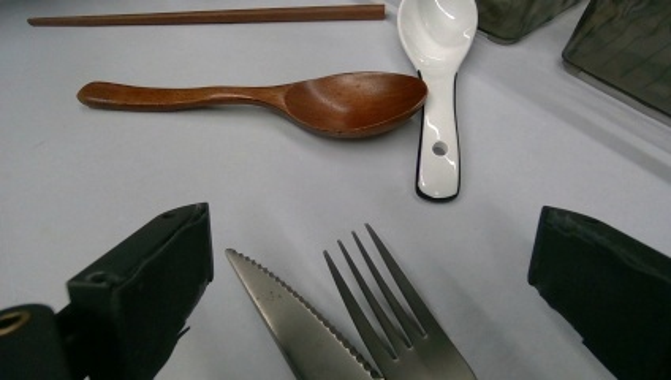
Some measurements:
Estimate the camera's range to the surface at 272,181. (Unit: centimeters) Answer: About 14.9 cm.
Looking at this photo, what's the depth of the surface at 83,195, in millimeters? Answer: About 154 mm.
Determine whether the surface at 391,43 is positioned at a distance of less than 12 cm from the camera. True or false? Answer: False.
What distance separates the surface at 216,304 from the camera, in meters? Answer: About 0.120 m.
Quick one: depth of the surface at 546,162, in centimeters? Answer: About 14.4 cm.
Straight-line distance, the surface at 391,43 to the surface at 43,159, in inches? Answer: About 7.6 in.
